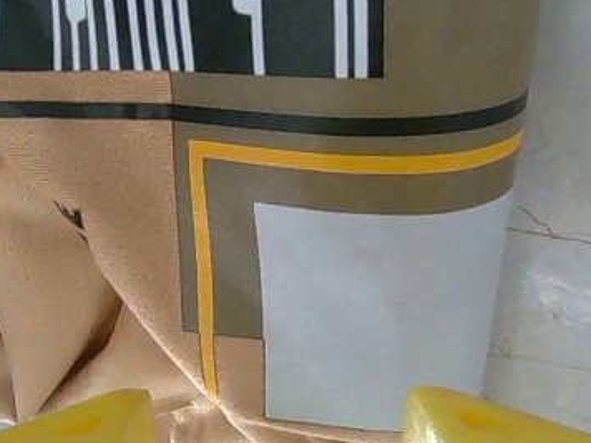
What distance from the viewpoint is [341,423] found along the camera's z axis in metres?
0.119

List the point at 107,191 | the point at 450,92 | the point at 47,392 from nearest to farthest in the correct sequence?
the point at 450,92 < the point at 107,191 < the point at 47,392

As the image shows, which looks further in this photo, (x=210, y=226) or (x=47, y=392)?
(x=47, y=392)

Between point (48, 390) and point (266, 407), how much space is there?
0.061m

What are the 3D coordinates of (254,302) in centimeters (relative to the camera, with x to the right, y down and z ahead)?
(-0.7, 1.4, 11.3)

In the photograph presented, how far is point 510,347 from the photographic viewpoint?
0.134 m

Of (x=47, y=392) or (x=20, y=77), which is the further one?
(x=47, y=392)

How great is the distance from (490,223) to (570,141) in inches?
0.88

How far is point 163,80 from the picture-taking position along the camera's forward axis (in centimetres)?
10.4

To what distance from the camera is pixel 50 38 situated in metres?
0.105

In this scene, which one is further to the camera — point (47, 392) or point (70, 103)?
point (47, 392)

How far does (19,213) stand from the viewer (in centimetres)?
12.7

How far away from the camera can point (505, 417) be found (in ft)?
0.268

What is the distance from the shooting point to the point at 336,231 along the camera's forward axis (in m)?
0.104

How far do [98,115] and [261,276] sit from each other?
3.9 centimetres

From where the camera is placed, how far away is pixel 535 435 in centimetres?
7.7

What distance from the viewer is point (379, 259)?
0.105 metres

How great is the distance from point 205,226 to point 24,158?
34 mm

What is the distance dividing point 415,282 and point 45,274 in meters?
0.078

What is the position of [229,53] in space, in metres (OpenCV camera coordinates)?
(-0.010, -0.026, 0.098)

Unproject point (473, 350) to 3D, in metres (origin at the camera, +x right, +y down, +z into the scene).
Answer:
(0.031, 0.022, 0.117)

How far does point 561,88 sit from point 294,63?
48mm

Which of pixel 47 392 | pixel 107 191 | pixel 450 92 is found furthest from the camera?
pixel 47 392
